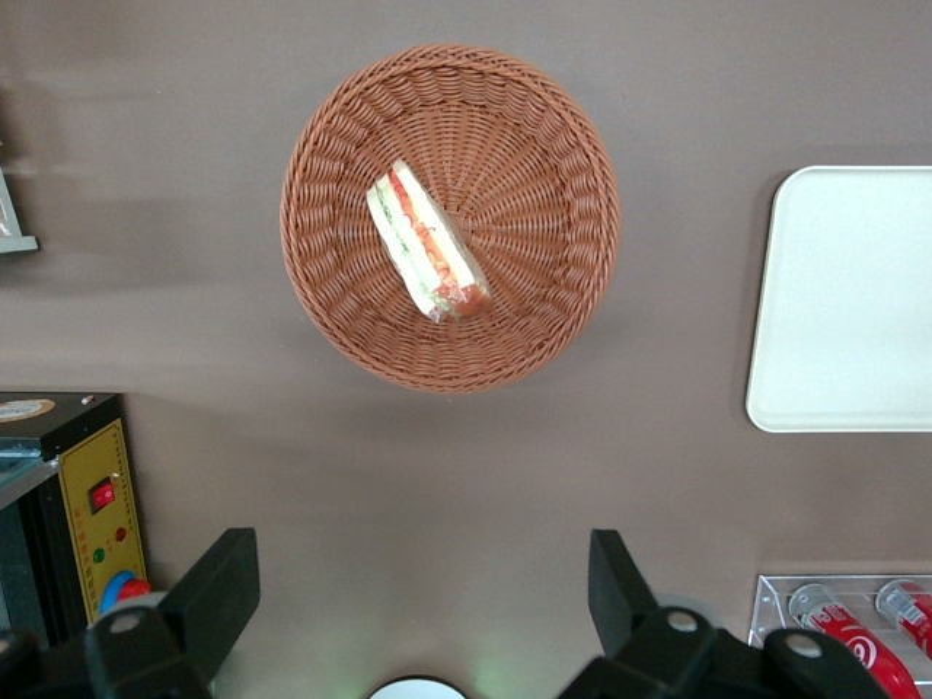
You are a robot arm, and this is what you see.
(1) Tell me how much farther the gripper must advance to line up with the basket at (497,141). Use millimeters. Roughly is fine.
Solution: 376 mm
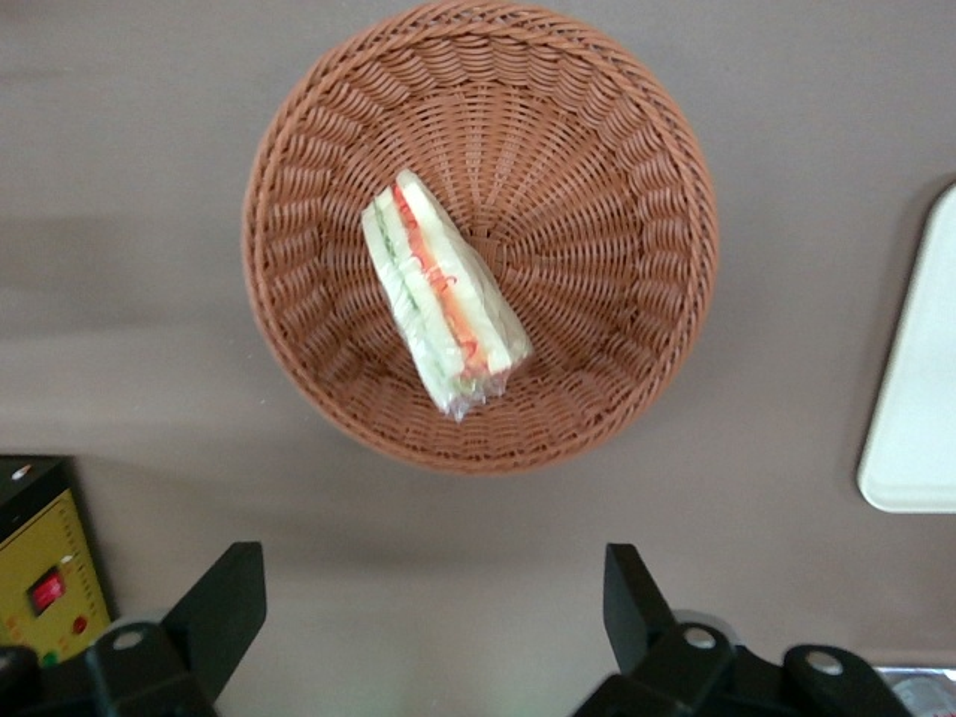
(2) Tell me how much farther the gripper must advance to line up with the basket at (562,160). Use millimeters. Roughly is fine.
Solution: 234 mm
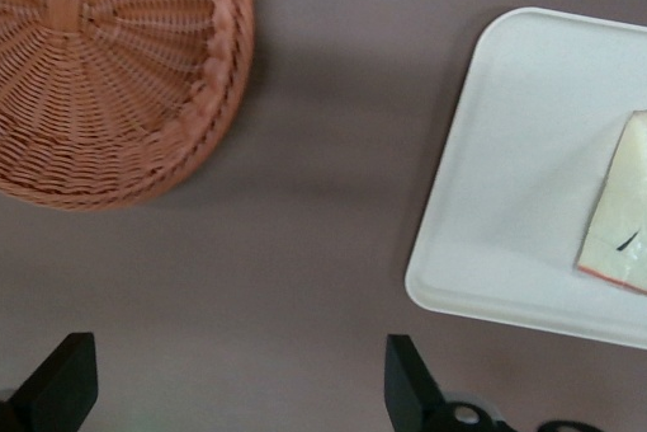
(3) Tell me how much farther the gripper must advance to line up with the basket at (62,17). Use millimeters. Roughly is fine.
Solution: 234 mm
